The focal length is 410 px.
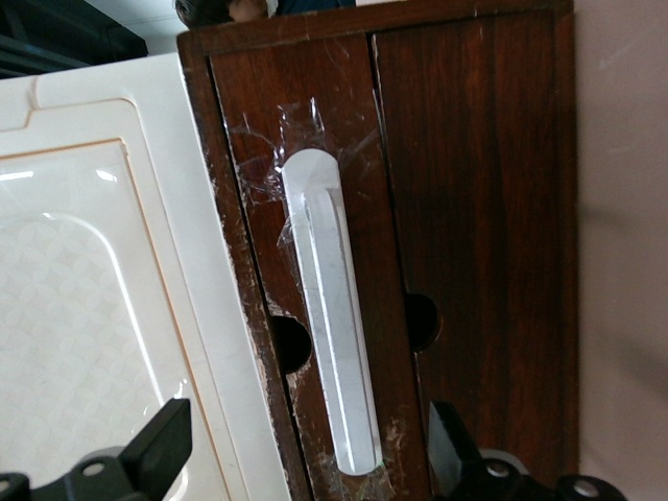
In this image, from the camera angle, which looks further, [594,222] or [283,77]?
[594,222]

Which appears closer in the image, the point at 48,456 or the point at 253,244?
the point at 253,244

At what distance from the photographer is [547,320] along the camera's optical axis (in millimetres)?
257

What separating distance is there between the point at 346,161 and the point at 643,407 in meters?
0.215

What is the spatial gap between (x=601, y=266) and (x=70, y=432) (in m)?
0.334

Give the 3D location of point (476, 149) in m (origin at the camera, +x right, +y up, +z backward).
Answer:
(0.076, 0.058, -0.220)

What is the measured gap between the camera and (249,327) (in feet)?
0.772

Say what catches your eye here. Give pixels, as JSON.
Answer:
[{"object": "white bar handle", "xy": [332, 366]}]

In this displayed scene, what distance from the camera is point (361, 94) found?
20.7 cm

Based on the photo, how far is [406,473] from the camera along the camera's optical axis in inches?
10.95

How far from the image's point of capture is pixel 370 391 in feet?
0.747

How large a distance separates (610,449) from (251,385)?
9.25 inches

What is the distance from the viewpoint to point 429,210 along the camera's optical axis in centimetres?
22.6

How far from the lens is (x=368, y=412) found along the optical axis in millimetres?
225

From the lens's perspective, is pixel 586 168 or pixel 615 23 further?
pixel 586 168

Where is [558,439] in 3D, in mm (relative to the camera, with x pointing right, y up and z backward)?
(158, -131, -288)

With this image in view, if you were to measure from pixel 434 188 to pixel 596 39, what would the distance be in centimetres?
10.6

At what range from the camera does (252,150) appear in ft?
0.684
